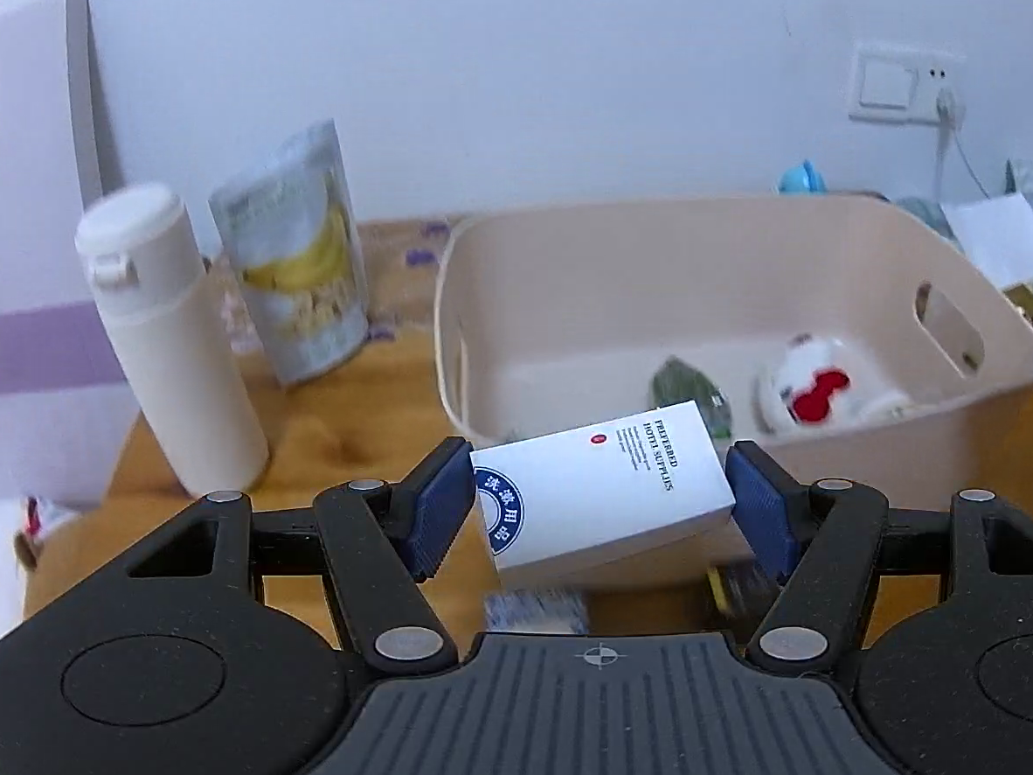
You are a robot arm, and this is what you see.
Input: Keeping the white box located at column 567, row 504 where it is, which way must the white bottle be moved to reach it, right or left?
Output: Right.
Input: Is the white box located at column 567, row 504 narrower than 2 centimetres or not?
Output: No.
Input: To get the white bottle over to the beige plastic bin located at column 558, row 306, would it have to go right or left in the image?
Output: Right.
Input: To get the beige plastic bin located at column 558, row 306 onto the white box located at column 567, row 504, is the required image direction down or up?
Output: Down.
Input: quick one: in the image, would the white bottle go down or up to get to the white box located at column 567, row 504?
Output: Down.
